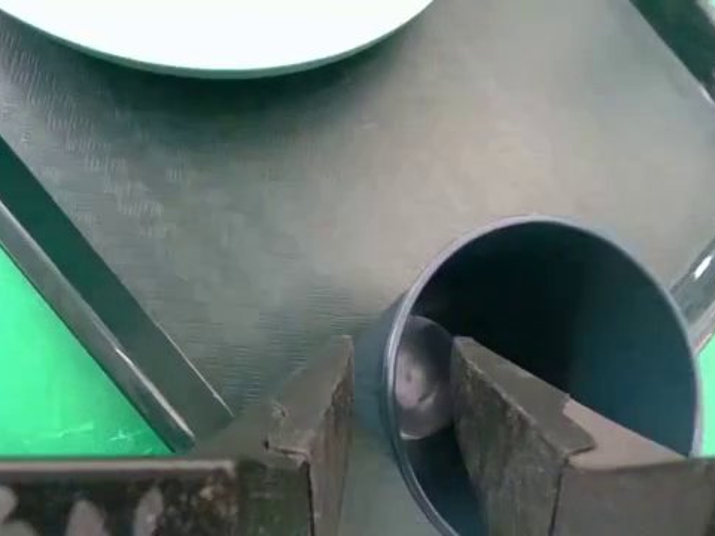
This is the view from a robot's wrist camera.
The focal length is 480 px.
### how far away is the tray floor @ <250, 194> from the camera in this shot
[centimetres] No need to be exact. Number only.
22

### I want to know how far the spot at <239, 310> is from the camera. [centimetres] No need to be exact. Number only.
21

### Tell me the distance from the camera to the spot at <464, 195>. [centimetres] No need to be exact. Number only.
25

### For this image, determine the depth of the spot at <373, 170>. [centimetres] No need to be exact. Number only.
24

